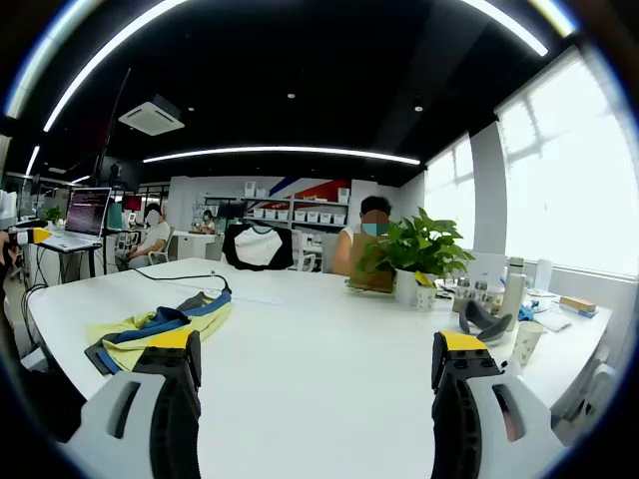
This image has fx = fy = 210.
Distance, the spot at 284,210 to the spot at 224,190? A rough figure will do. Measured in 3D, the distance from the spot at 284,210 to the spot at 224,190 is 1.9 m.
From where this photo was taken, how far away is the spot at 200,225? A rough figure will do. The distance between the lens and the spot at 200,225 is 4.3 m.
closer to camera: the spot at 354,189 or the spot at 242,325? The nearer to the camera, of the spot at 354,189 and the spot at 242,325, is the spot at 242,325.
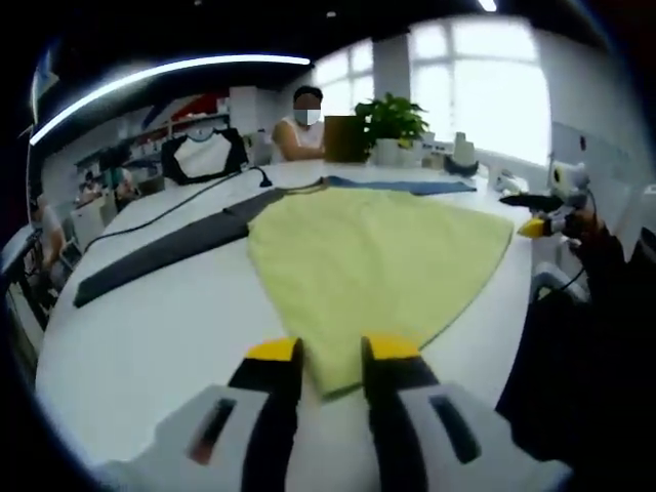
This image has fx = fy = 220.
Distance, the spot at 438,130 to the spot at 183,366? A rough figure will do. Measured in 3D, the distance from the spot at 438,130 to the spot at 183,366 is 2.8 m.
From where this photo was taken, how far away is the spot at 183,366? A rough figure will do. The distance between the lens and the spot at 183,366 is 0.1 m.
closer to camera: the spot at 175,324 or the spot at 152,240? The nearer to the camera, of the spot at 175,324 and the spot at 152,240, is the spot at 175,324.
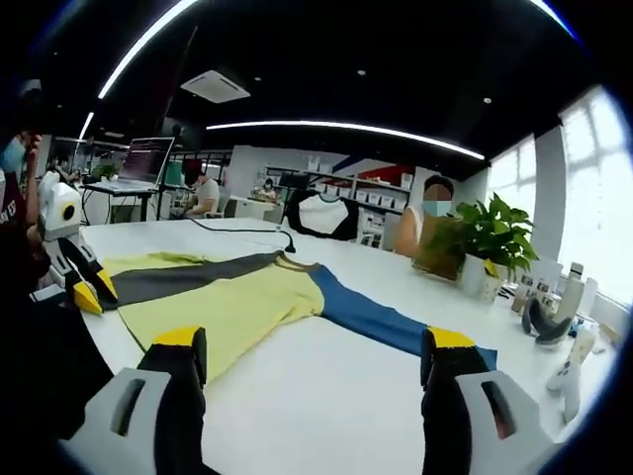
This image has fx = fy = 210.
Distance, the spot at 370,218 to the spot at 161,280? A rough figure will do. Measured in 3D, the distance from the spot at 370,218 to the spot at 161,280 is 3.2 m.
From where this photo was taken, how far away is the spot at 396,201? A rough figure will do. The distance between the lens and the spot at 396,201 is 4.8 m.
closer to camera: the spot at 370,218 or the spot at 161,280? The nearer to the camera, of the spot at 370,218 and the spot at 161,280, is the spot at 161,280.
